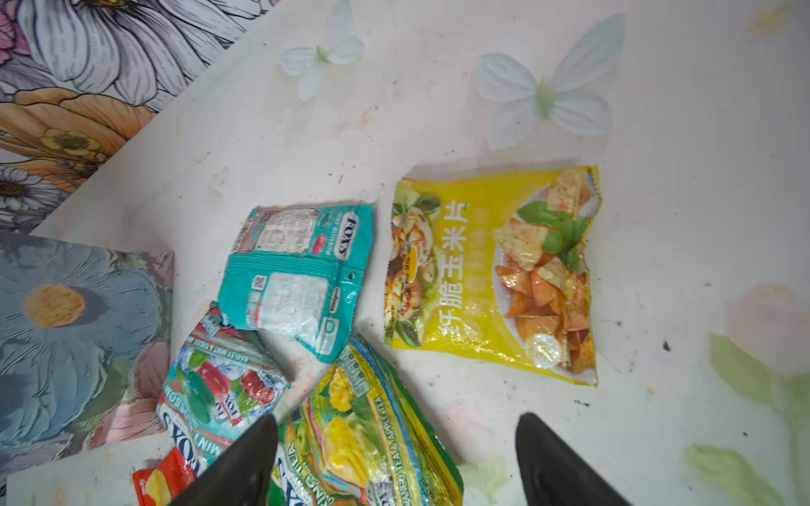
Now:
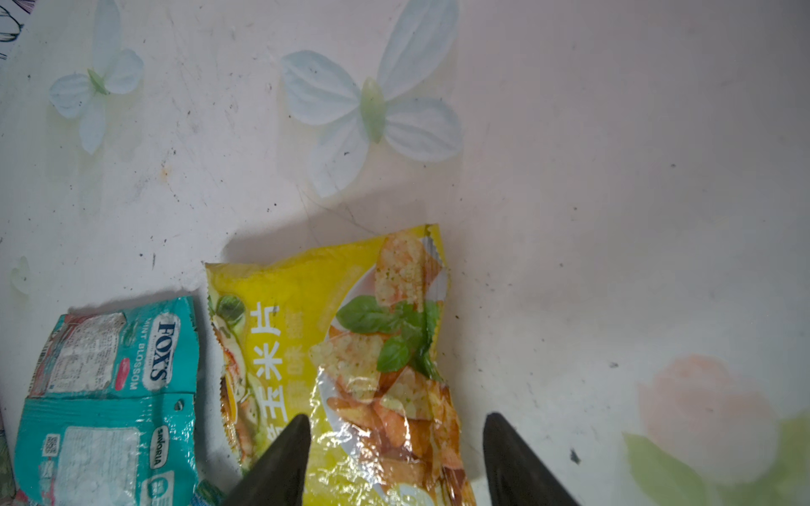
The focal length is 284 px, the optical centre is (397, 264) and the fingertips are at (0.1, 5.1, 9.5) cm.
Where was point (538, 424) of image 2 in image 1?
[641, 321]
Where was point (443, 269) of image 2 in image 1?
[595, 196]
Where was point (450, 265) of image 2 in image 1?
[601, 194]
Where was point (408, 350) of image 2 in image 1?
[561, 243]
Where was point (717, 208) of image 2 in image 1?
out of view
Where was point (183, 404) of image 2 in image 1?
[355, 275]
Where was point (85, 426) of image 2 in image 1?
[288, 273]
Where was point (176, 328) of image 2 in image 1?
[356, 224]
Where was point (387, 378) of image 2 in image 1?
[544, 258]
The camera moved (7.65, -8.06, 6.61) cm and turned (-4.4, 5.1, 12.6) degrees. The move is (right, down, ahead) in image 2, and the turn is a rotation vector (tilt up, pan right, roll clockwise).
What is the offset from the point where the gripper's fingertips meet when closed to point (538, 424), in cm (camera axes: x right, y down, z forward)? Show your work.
Same point in image 1: (641, 321)
Lens distortion: small
With the camera's turn undone = (641, 321) rotated by (4.4, -5.1, -12.6) degrees = (603, 248)
Shift in y = 248 − 424 = -176 px
Pixels from centre = 248 − 264 = -16 px
Depth = (focal length × move down − pixels from centre × move ahead) ÷ shift = (284 × (-8.06) − (-16) × 6.61) ÷ (-176) = (-2289.04 − (-105.76)) ÷ (-176) = -2183.28 ÷ (-176) = 12.4 cm
Right of the camera ≈ 6.2 cm
Down from the camera ≈ 6.5 cm
Offset = (right, down, depth) − fingertips = (6.2, 6.5, 12.4) − (0.1, 5.1, 9.5) = (6.1, 1.4, 2.9) cm
Is that point where the fingertips would close? no
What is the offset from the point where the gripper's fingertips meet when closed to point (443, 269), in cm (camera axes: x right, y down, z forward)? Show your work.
Same point in image 1: (595, 196)
Lens distortion: small
With the camera's turn undone = (595, 196) rotated by (4.4, -5.1, -12.6) degrees = (543, 139)
Shift in y = 139 − 269 = -130 px
Pixels from centre = 139 − 264 = -125 px
Depth = (focal length × move down − pixels from centre × move ahead) ÷ shift = (284 × (-8.06) − (-125) × 6.61) ÷ (-130) = (-2289.04 − (-826.25)) ÷ (-130) = -1462.79 ÷ (-130) = 11.3 cm
Right of the camera = (x − centre x) × depth ÷ focal length = (443 − 397) × 11.3 ÷ 284 = 1.8 cm
Down from the camera = (y − centre y) × depth ÷ focal length = (269 − 264) × 11.3 ÷ 284 = 0.2 cm
Offset = (right, down, depth) − fingertips = (1.8, 0.2, 11.3) − (0.1, 5.1, 9.5) = (1.7, -4.9, 1.8) cm
Is that point where the fingertips would close? no
